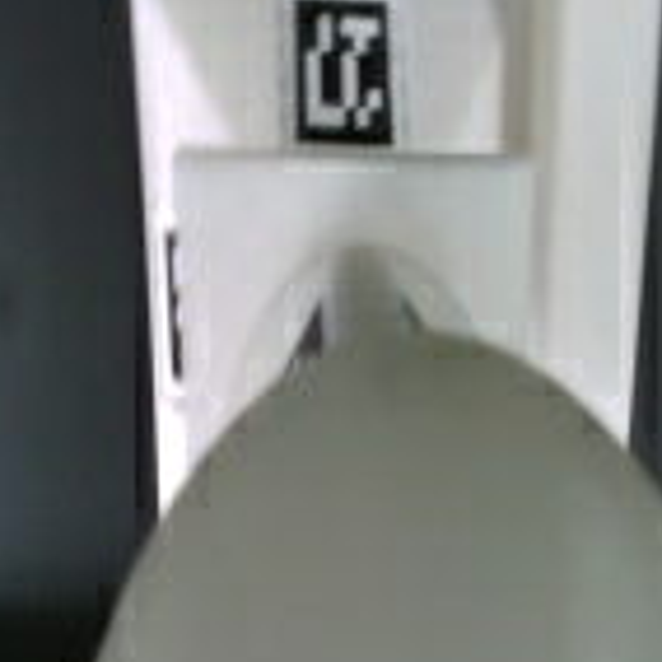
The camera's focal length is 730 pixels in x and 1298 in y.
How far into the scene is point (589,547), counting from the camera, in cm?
6.2cm.
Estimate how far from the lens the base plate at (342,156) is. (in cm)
11.5cm.
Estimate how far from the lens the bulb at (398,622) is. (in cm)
6.2cm.
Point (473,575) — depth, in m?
0.062m.
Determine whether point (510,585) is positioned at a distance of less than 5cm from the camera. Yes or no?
No.
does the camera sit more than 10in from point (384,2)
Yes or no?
No.
